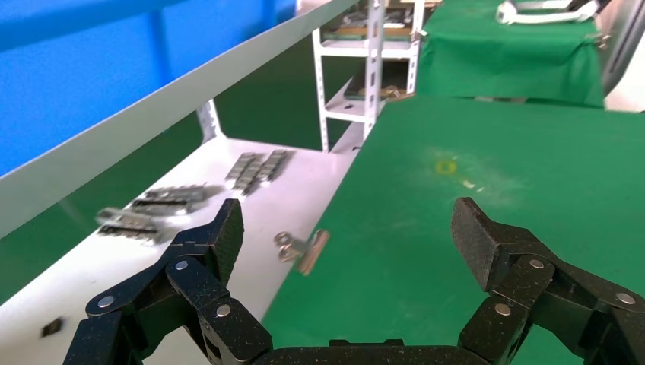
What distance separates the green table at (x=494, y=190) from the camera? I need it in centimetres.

50.4 centimetres.

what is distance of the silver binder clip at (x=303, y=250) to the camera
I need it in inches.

17.0 inches.

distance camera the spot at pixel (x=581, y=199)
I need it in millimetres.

477 millimetres.

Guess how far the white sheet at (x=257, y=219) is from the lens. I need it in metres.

0.642 metres.

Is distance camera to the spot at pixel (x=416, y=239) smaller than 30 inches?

Yes.

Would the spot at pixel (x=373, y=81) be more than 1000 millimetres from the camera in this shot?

No.

